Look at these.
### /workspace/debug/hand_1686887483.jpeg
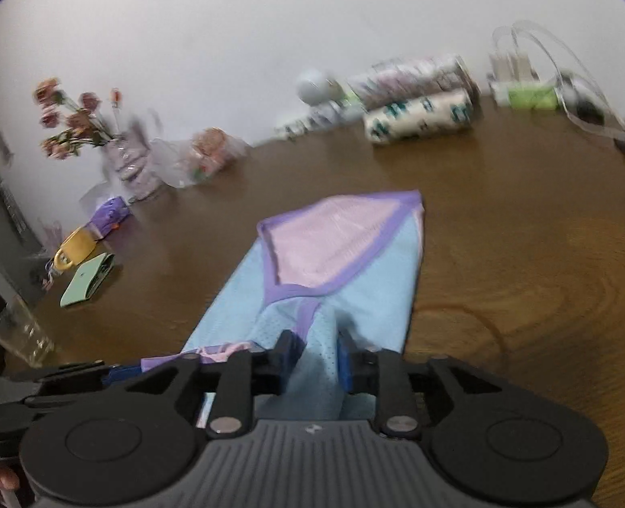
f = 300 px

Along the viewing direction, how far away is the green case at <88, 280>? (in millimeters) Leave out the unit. 440
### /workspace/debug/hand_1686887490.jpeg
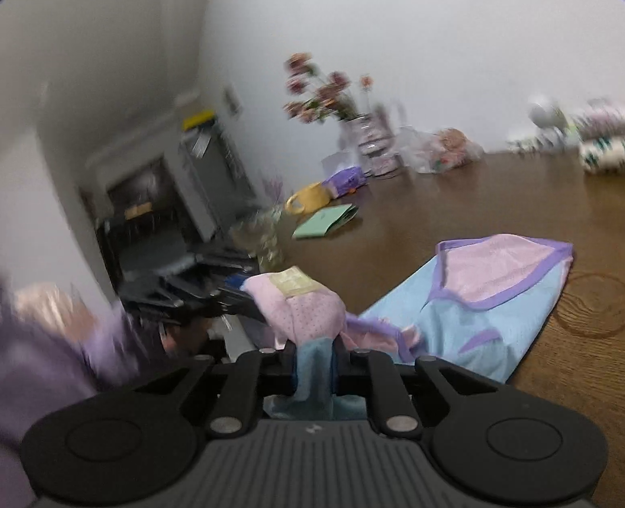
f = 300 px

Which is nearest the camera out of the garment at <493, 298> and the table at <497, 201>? garment
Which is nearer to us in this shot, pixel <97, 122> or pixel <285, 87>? pixel <285, 87>
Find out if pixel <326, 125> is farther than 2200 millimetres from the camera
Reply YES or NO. NO.
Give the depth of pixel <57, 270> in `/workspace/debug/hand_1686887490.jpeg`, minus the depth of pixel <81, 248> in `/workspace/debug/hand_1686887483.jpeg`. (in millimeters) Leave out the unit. 1234
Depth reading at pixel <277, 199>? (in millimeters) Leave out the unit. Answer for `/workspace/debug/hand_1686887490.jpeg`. 2872
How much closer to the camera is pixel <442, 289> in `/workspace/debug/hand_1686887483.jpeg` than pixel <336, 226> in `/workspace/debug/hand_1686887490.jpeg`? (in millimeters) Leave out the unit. 493
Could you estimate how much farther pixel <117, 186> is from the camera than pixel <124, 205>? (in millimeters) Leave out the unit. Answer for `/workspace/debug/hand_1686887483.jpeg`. 135
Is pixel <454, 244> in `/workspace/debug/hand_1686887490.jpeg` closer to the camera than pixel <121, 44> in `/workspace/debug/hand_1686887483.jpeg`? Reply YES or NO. YES.
